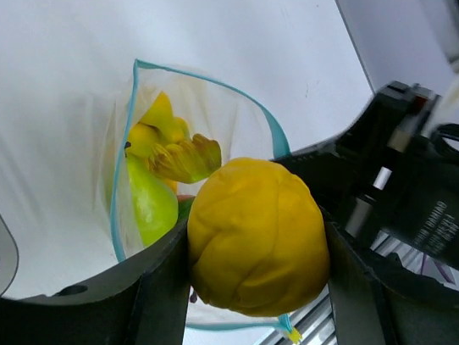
**For a time-of-flight sensor at the lens, would the yellow fruit near (260,254) or the light green fruit near (155,201) return its echo later? Answer the yellow fruit near (260,254) or the light green fruit near (155,201).**
The light green fruit

**Pick the item nearer the photo's left edge: the yellow fruit near (260,254) or the light green fruit near (155,201)?**
The light green fruit

**Suppose someone stood far beyond both objects, looking straight back toward the camera. Which would be nearer to them, the light green fruit near (155,201) or the yellow fruit near (260,254)?**
The light green fruit

**If the picture were reflected across its vertical centre line, is the yellow fruit near (260,254) then to the left or right of the light green fruit near (155,201)?**
Left

